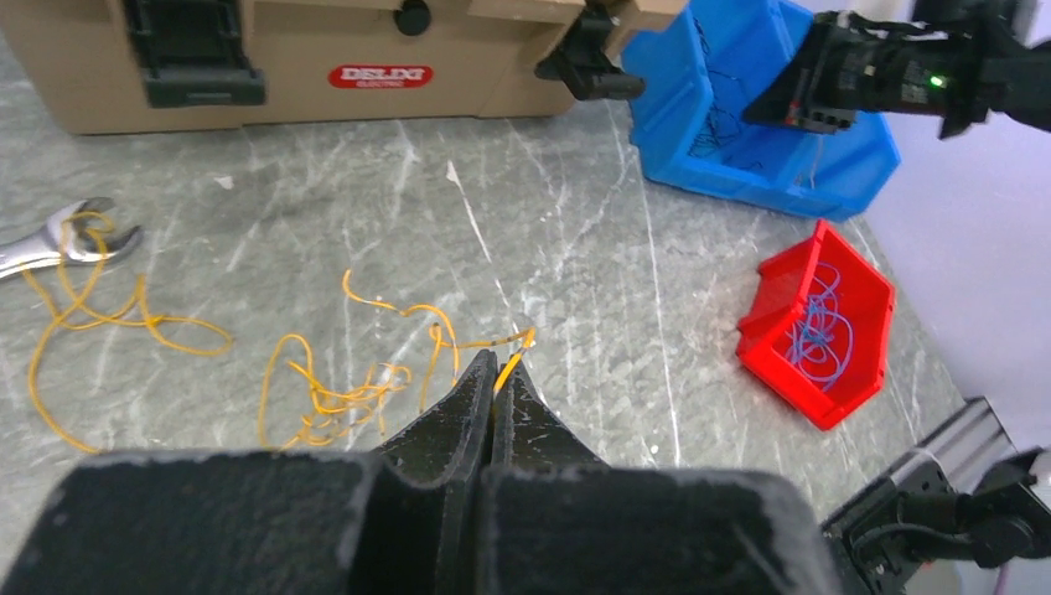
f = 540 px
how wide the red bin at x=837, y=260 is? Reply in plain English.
Maybe 17.1 centimetres.
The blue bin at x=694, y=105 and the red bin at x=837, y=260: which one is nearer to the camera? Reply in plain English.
Closer: the blue bin
